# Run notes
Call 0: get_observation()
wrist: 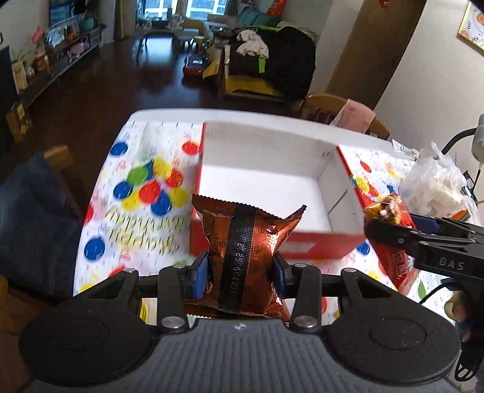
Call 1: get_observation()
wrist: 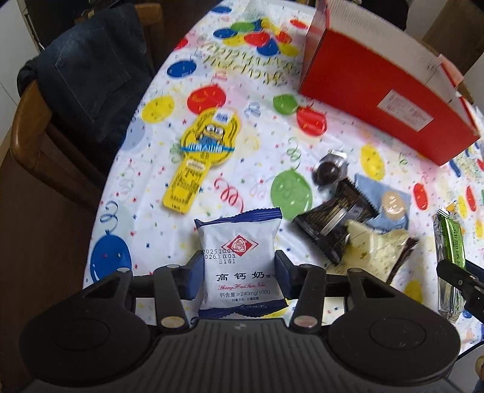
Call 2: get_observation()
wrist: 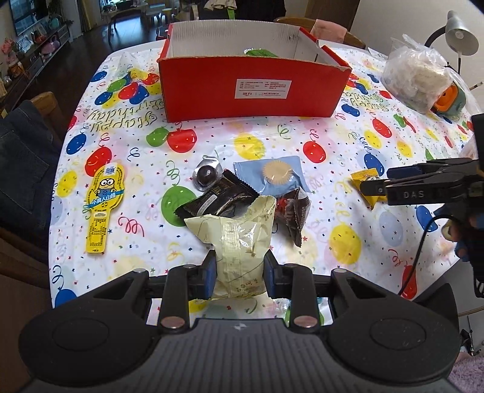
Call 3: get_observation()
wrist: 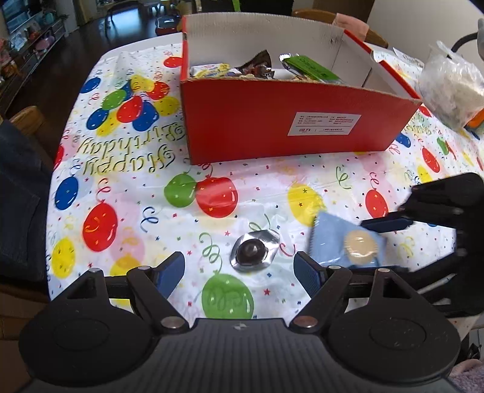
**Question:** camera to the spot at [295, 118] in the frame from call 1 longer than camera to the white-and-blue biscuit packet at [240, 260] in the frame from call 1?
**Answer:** yes

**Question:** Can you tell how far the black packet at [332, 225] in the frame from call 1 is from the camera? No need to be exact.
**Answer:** The depth is 18 cm.

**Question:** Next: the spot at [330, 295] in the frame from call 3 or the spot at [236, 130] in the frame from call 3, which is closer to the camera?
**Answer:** That's the spot at [330, 295] in the frame from call 3.

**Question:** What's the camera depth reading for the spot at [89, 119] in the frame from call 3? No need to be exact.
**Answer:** It's 27 cm away.

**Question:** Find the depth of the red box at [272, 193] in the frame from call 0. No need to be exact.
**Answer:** 46 cm or so.

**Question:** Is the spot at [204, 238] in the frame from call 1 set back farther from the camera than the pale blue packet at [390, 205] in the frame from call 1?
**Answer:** no

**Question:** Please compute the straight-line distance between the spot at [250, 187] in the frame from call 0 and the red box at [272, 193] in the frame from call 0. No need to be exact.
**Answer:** roughly 5 cm

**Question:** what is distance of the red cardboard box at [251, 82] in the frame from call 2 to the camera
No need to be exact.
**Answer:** It's about 28 cm away.

